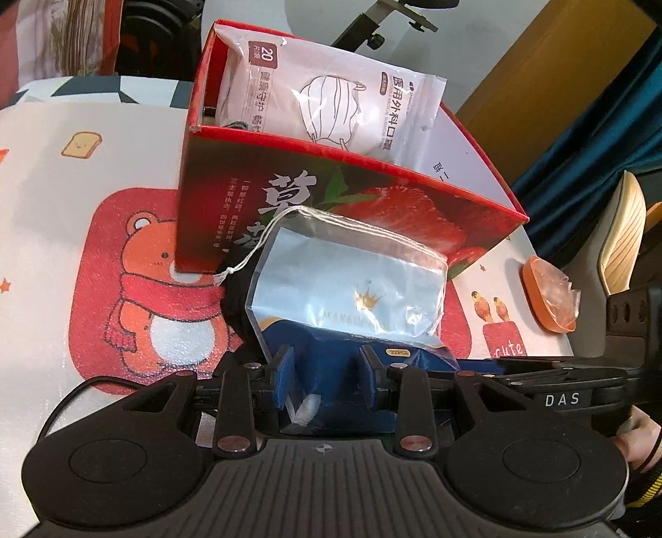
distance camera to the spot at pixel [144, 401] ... 7 cm
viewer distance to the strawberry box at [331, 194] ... 18 cm
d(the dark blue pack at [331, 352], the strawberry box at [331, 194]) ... 9 cm
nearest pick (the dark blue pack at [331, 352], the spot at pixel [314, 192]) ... the dark blue pack at [331, 352]
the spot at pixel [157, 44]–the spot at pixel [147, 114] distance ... 57 cm
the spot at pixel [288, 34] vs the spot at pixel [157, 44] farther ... the spot at pixel [157, 44]
